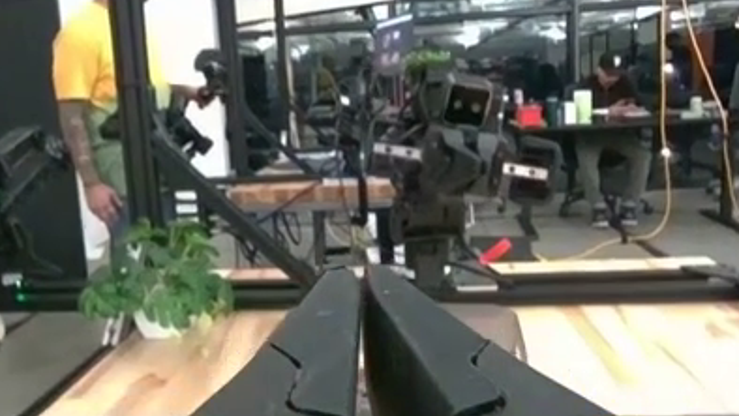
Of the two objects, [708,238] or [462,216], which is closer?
[462,216]

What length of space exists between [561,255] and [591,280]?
10.394 feet

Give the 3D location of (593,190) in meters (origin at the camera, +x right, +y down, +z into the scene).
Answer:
(1.543, -0.128, 4.409)

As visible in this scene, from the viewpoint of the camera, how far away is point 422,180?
1.945ft

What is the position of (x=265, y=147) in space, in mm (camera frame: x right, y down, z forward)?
(-408, -237, 2344)

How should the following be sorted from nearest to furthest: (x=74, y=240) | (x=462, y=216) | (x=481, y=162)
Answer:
(x=481, y=162), (x=462, y=216), (x=74, y=240)

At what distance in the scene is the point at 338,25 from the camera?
4.966m

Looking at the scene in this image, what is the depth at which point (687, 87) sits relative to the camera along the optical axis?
4.603m

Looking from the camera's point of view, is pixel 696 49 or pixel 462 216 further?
pixel 696 49

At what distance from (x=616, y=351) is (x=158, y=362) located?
0.470m

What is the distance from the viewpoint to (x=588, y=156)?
430.2 cm

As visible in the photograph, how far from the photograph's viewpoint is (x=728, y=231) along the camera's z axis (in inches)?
171.03

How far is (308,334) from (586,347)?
0.627m

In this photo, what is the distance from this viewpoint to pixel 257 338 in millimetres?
697

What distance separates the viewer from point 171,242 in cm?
70.9

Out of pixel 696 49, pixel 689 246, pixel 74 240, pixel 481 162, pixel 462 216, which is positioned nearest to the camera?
pixel 481 162

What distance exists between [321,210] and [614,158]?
3.152 metres

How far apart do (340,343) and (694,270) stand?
85.5 cm

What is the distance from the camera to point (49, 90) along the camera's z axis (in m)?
3.168

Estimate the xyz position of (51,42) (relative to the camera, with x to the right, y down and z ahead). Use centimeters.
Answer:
(-173.7, -90.7, 315.5)

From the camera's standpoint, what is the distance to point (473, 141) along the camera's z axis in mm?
598

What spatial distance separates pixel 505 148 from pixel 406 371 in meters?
0.549

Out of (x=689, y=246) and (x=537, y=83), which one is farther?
(x=537, y=83)
